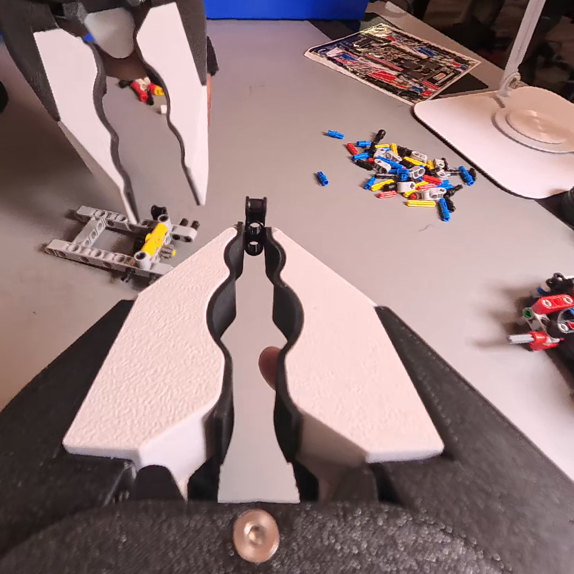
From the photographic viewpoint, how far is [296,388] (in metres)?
0.076

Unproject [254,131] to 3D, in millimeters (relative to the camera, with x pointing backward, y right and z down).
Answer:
(-356, -33, -148)

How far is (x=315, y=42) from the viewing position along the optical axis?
0.506 metres

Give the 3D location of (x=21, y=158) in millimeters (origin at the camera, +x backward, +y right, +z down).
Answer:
(-285, -212, -103)

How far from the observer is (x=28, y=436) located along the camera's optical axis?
2.49 inches

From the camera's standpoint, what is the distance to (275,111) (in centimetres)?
38.4

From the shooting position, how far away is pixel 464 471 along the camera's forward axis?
65 millimetres

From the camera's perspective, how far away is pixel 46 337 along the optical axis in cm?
20.5

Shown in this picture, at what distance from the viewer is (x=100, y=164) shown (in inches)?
7.63

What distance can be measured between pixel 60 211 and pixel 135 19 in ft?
0.451

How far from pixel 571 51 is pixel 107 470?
10.226 feet

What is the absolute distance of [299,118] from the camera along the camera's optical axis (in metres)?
0.383

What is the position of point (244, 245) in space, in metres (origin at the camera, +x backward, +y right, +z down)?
(-0.142, -0.017, -0.016)

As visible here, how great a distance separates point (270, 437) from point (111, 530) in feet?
0.502

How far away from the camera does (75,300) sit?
0.221 meters
